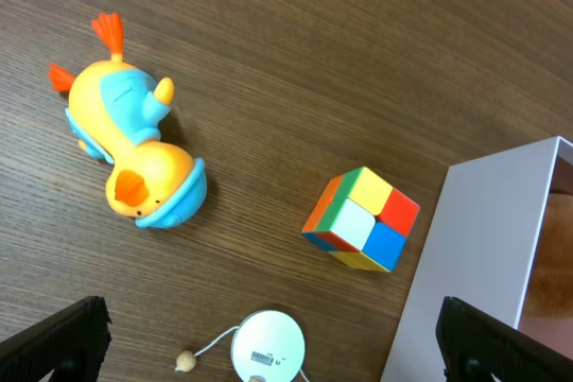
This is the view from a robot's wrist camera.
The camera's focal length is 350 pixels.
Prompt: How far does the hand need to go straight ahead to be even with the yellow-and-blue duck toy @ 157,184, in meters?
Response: 0.097 m

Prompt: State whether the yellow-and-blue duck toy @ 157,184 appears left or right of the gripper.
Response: Left

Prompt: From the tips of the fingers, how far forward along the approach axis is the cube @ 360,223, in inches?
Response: 4.5 in

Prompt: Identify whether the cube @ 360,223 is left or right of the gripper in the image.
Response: Right

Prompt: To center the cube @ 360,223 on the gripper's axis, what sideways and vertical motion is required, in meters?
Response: Right 0.054 m, then down 0.040 m

